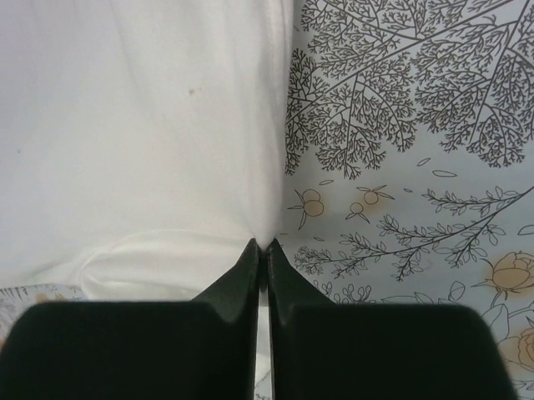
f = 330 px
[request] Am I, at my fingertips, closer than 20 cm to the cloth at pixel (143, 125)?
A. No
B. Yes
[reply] B
